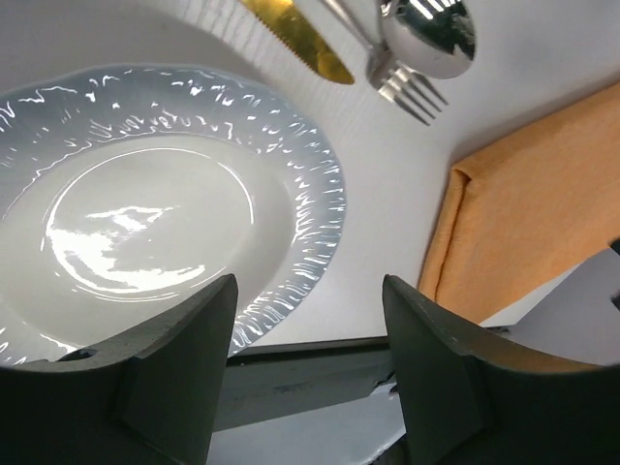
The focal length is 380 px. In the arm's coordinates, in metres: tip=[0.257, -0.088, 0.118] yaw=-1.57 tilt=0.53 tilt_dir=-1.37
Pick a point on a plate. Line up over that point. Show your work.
Plate: pixel (153, 181)
Where the gripper would land: (216, 163)
Error right in the image ~ -0.034 m
Error up in the image ~ -0.004 m
Image right, in the arm's axes = (cos(yaw), sin(yaw)) = (cos(-1.57), sin(-1.57)) = (0.001, -1.000)
Image up, in the arm's axes = (-sin(yaw), cos(yaw)) = (1.000, 0.001)
Move = error right * image right + error up * image up = -0.034 * (0.001, -1.000) + (-0.004) * (1.000, 0.001) = (-0.004, 0.034) m
Goal = tip + move = (0.257, -0.088) + (-0.004, 0.034) = (0.253, -0.054) m
Length of the move = sqrt((-0.004)**2 + 0.034**2) = 0.034 m
Lined up already (within 0.02 m)? 0.034 >= 0.02, so no
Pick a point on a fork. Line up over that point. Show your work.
Fork: pixel (405, 87)
Where the gripper would land: (216, 163)
Error right in the image ~ 0.126 m
Error up in the image ~ 0.018 m
Image right, in the arm's axes = (cos(yaw), sin(yaw)) = (cos(-1.57), sin(-1.57)) = (0.001, -1.000)
Image up, in the arm's axes = (-sin(yaw), cos(yaw)) = (1.000, 0.001)
Move = error right * image right + error up * image up = 0.126 * (0.001, -1.000) + 0.018 * (1.000, 0.001) = (0.018, -0.126) m
Goal = tip + move = (0.257, -0.088) + (0.018, -0.126) = (0.275, -0.214) m
Length of the move = sqrt(0.018**2 + (-0.126)**2) = 0.127 m
Lined up already (within 0.02 m)? 0.127 >= 0.02, so no
